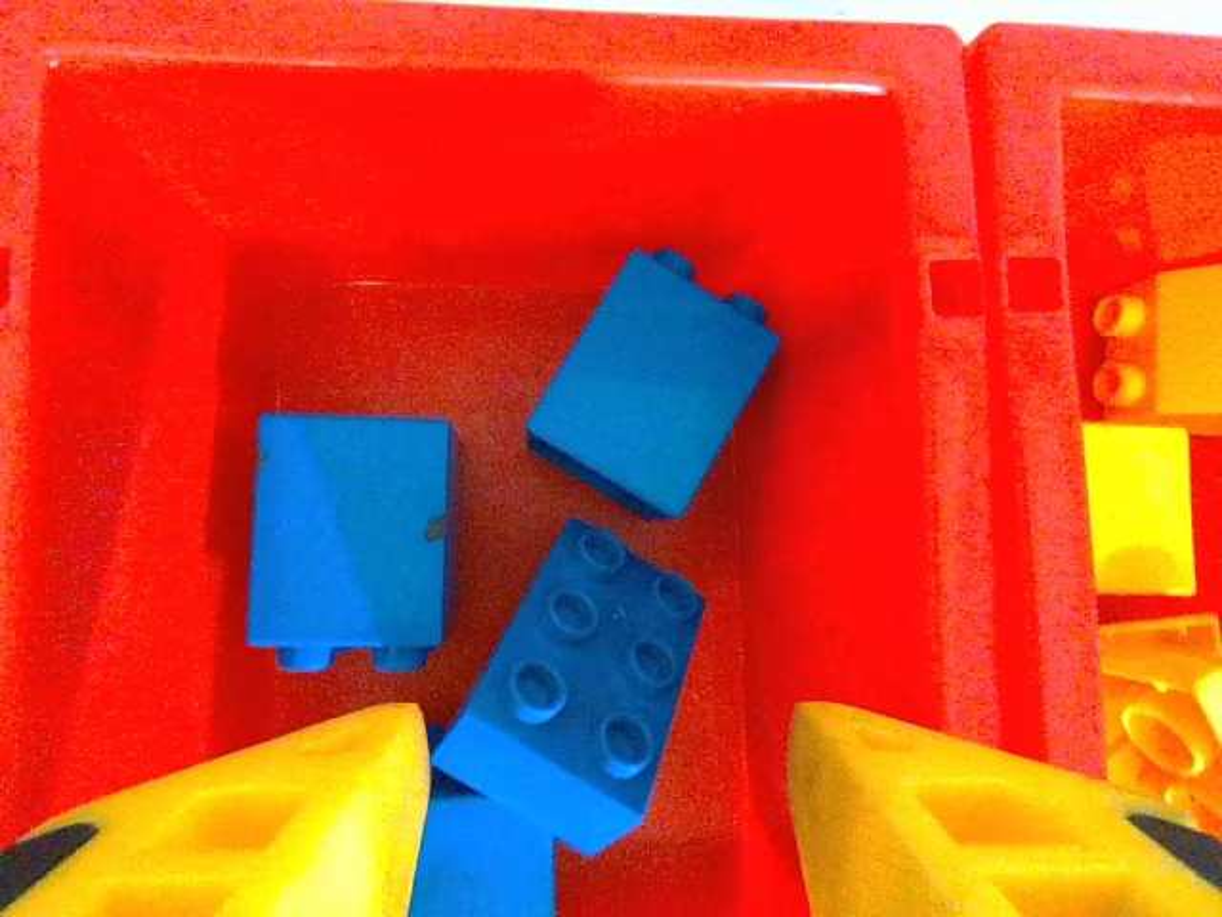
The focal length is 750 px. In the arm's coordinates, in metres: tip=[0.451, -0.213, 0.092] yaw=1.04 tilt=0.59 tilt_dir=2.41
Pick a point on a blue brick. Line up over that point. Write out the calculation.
Blue brick: at (354, 491)
Where the gripper would land: (584, 707)
Gap right in the picture ≈ -0.038 m
Gap up in the picture ≈ 0.035 m
Picture right, in the arm's axes = (cos(yaw), sin(yaw)) = (cos(1.04), sin(1.04)) = (0.506, 0.862)
Picture up, in the arm's axes = (-sin(yaw), cos(yaw)) = (-0.862, 0.506)
Move = gap right × picture right + gap up × picture up = -0.038 × (0.506, 0.862) + 0.035 × (-0.862, 0.506) = (-0.049, -0.015) m
New position = tip + move = (0.451, -0.213) + (-0.049, -0.015) = (0.402, -0.228) m
Distance to move = √((-0.049)² + (-0.015)²) = 0.051 m
Lined up before the move (within 0.02 m)? 0.051 ≥ 0.02, so no
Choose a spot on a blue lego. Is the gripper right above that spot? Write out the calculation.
Blue lego: at (646, 396)
Where the gripper would land: (584, 707)
Gap right in the picture ≈ 0.013 m
Gap up in the picture ≈ 0.052 m
Picture right, in the arm's axes = (cos(yaw), sin(yaw)) = (cos(1.04), sin(1.04)) = (0.506, 0.862)
Picture up, in the arm's axes = (-sin(yaw), cos(yaw)) = (-0.862, 0.506)
Move = gap right × picture right + gap up × picture up = 0.013 × (0.506, 0.862) + 0.052 × (-0.862, 0.506) = (-0.038, 0.038) m
New position = tip + move = (0.451, -0.213) + (-0.038, 0.038) = (0.413, -0.175) m
Distance to move = √((-0.038)² + 0.038²) = 0.054 m
Lined up (within 0.02 m)? 0.054 ≥ 0.02, so no
